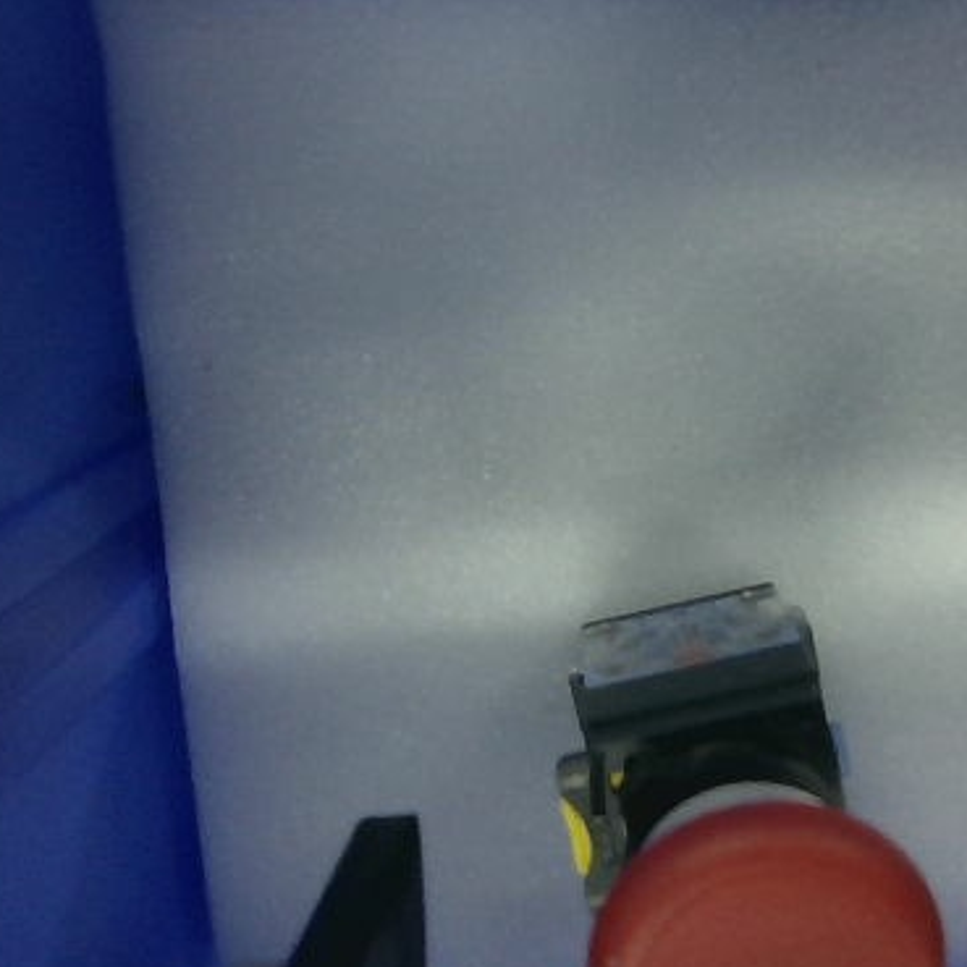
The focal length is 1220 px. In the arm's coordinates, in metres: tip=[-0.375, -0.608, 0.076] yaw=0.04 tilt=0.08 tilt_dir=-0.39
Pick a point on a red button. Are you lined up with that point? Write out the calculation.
Red button: pixel (774, 926)
Spot straight below the gripper: (726, 855)
Offset right in the image ≈ 0.001 m
Offset up in the image ≈ 0.005 m (as if seen from straight overhead; perspective puts the point's pixel below the landing spot)
Image right, in the arm's axes = (cos(yaw), sin(yaw)) = (cos(0.04), sin(0.04)) = (0.999, 0.040)
Image up, in the arm's axes = (-sin(yaw), cos(yaw)) = (-0.040, 0.999)
Move = offset right * image right + offset up * image up = 0.001 * (0.999, 0.040) + 0.005 * (-0.040, 0.999) = (0.001, 0.005) m
Target = tip + move = (-0.375, -0.608) + (0.001, 0.005) = (-0.374, -0.603) m
Distance to move = sqrt(0.001^2 + 0.005^2) = 0.005 m
Lined up (within 0.02 m)? 0.005 < 0.02, so yes
